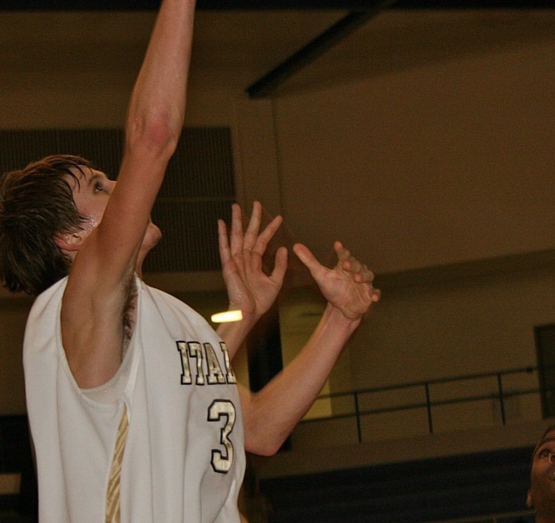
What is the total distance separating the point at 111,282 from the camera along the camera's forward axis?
2690 millimetres

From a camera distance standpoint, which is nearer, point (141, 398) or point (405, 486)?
point (141, 398)

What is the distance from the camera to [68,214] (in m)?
2.95

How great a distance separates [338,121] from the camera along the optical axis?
1712 centimetres

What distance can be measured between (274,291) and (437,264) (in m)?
13.2

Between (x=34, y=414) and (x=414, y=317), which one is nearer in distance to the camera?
(x=34, y=414)

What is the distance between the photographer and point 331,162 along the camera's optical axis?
17.2 meters

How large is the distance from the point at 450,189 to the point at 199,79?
3.47 m

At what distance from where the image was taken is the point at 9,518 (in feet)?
47.9

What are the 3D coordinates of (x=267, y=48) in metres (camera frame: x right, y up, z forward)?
(-0.12, 2.71, 17.21)

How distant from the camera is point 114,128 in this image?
1667 centimetres

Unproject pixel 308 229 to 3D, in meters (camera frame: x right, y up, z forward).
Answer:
(0.39, 0.40, 17.20)

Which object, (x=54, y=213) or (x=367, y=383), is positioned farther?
(x=367, y=383)

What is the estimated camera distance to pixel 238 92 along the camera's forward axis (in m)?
17.3

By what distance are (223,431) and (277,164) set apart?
569 inches

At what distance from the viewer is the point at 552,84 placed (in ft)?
53.0

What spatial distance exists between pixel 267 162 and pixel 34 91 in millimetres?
3059

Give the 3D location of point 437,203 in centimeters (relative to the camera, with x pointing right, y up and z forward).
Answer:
(198, 71, 1680)

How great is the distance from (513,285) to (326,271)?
573 inches

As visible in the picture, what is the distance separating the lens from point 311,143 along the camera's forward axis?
17.2 m

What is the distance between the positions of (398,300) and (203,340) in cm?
1554
